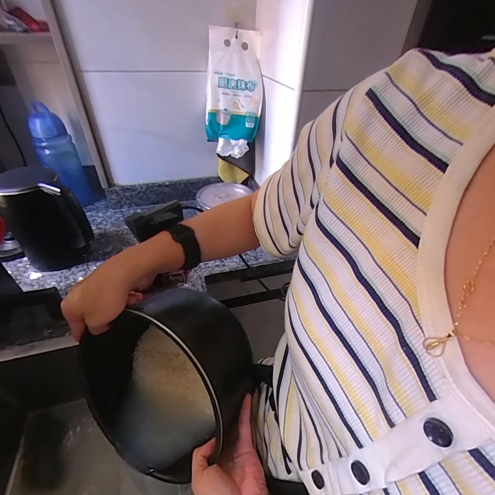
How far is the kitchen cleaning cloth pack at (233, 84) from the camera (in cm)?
74.3
